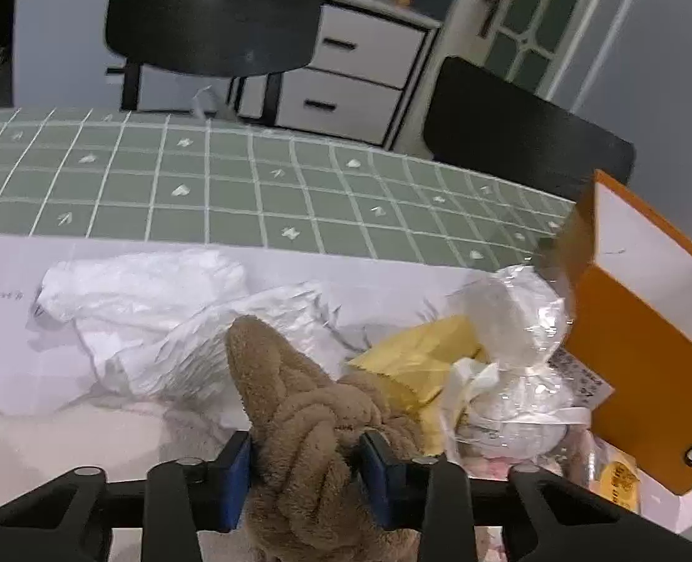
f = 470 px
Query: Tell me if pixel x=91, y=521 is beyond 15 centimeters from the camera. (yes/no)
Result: No.
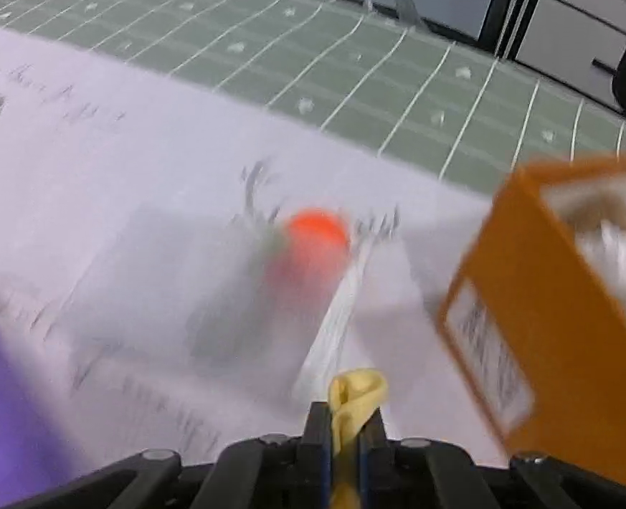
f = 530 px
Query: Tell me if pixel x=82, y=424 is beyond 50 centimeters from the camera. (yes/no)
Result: No.
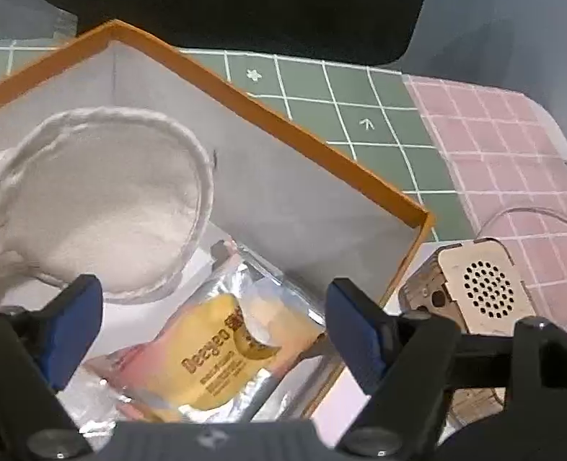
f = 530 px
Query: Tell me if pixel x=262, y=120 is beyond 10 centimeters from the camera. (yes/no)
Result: Yes.
